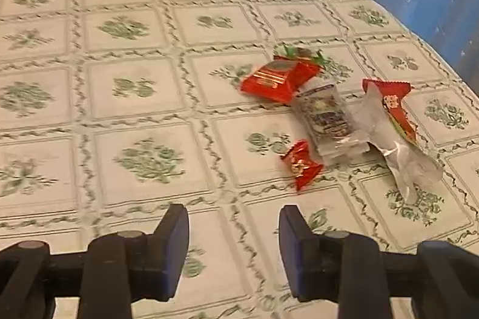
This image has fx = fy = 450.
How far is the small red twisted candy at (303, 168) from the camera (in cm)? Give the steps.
Real size ≈ 3.2 cm
Edge pixels: (290, 147), (312, 182)
Apparent size = √((312 − 290)² + (182 − 147)²) = 41 px
Depth = focal length × real size / apparent size = 450 × 3.2 / 41 = 35.1 cm
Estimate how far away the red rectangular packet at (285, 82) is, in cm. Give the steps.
Real size ≈ 3.8 cm
Edge pixels: (267, 64), (296, 93)
Apparent size = √((296 − 267)² + (93 − 64)²) = 41 px
Depth = focal length × real size / apparent size = 450 × 3.8 / 41 = 41.7 cm
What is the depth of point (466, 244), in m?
0.321
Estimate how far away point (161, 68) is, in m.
0.425
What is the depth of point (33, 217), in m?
0.290
